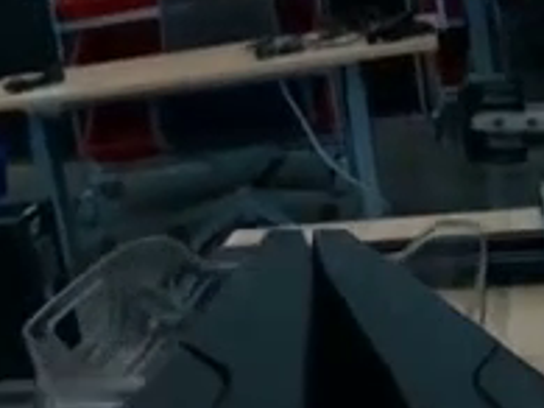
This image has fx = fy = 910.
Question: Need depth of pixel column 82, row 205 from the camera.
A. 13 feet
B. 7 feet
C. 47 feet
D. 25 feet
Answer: A.

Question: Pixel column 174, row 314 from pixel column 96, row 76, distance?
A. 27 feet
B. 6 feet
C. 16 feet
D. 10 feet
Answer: D.

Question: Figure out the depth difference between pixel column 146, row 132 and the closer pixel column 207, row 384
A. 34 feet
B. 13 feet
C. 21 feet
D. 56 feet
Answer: B.

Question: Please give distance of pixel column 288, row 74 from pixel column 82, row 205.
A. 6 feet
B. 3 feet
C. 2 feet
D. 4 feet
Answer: D.

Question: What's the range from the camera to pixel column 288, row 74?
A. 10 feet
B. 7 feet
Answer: A.

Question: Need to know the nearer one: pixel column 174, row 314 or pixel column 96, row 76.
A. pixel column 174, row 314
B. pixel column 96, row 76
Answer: A.

